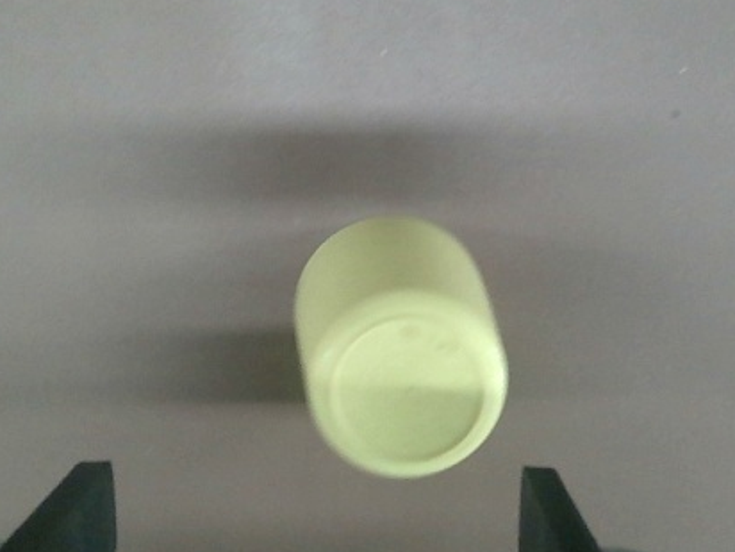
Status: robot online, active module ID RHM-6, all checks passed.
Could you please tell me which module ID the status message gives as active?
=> The active module ID is RHM-6.
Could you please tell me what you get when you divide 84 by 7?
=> It is 12.
is the camera less than 50 centimeters away from pixel (389,142)
(yes/no)
=> Yes
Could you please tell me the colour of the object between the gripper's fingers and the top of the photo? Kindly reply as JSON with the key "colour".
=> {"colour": "pale yellow-green"}
For this image, determine the depth of pixel (127,209). Answer in cm. A rough figure will do.
=> 26
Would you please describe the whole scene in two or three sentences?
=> A pale yellow-green, cup-like object sits on a plain greyish surface, with its round, rimmed end facing the camera. Soft shadows fall across the surface around it. Two dark gripper fingers are visible at the bottom corners of the photo.
Check if pixel (555,434) is closer to camera than the cup located at (396,356). (yes/no)
=> No
Any idea how far pixel (389,142) is from the cup located at (396,356) in cm? A rough figure will do.
=> 10
